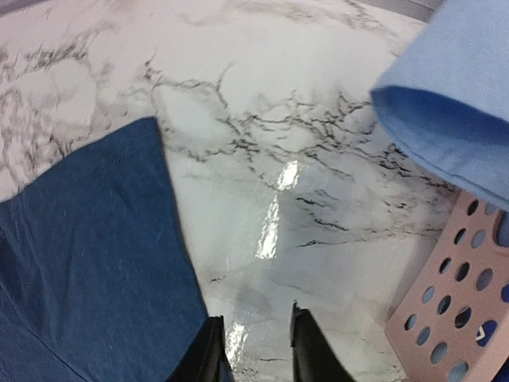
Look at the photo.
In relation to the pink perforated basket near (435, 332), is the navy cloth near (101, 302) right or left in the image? left
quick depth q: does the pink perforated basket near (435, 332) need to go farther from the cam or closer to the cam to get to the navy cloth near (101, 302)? farther
